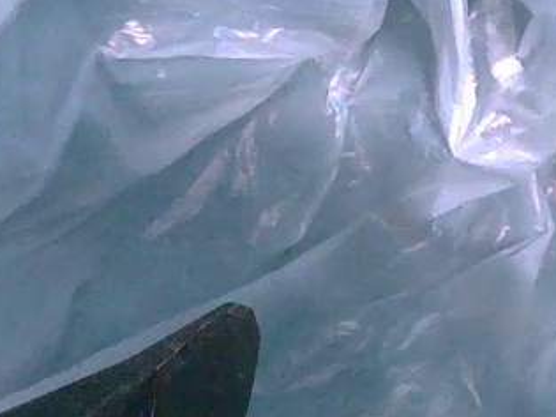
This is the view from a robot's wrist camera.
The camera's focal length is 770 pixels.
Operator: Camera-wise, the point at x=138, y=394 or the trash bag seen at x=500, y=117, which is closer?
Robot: Pretty sure it's the point at x=138, y=394.
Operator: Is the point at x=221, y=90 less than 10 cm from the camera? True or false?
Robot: false
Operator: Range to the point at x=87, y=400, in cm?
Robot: It's roughly 10.1 cm from the lens.
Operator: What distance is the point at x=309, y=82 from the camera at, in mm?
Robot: The point at x=309, y=82 sits about 174 mm away.
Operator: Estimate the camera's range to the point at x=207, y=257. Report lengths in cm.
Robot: About 17.4 cm.
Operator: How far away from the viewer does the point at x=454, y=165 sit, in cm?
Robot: Around 17.1 cm.
